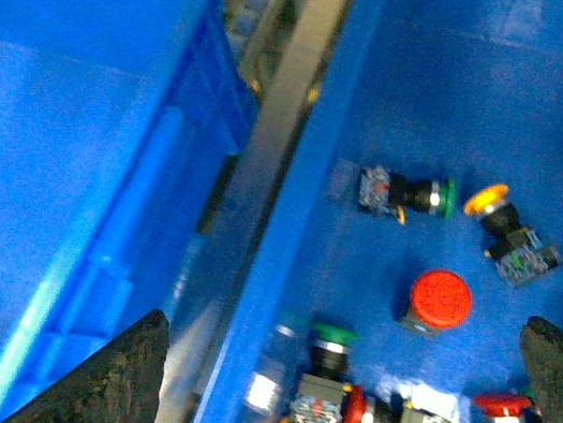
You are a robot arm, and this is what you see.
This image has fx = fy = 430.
1. What's the distance from my viewpoint to the surface at <75, 246>?
1) 0.439 meters
2) 0.213 meters
3) 0.904 meters
2)
2. What's the distance from my viewpoint to the red button @ <438, 297>?
1) 0.056 meters
2) 0.542 meters
3) 0.120 meters
4) 0.255 meters
4)
3. What's the distance from my viewpoint to the surface at <210, 419>?
1) 0.288 meters
2) 0.165 meters
2)
4. What's the distance from my viewpoint to the surface at <488, 84>?
1) 0.389 meters
2) 1.810 meters
3) 0.839 meters
1)
5. What's the distance from my viewpoint to the surface at <514, 149>?
1) 0.055 meters
2) 0.364 meters
3) 0.103 meters
4) 0.193 meters
2)
6. What's the distance from my viewpoint to the surface at <109, 169>?
1) 0.154 meters
2) 0.333 meters
3) 0.226 meters
3)
7. The surface at <222, 119> — depth?
1) 0.175 meters
2) 0.246 meters
3) 0.348 meters
3)
8. Estimate depth: the surface at <8, 260>.
1) 0.262 meters
2) 0.384 meters
3) 0.563 meters
2)
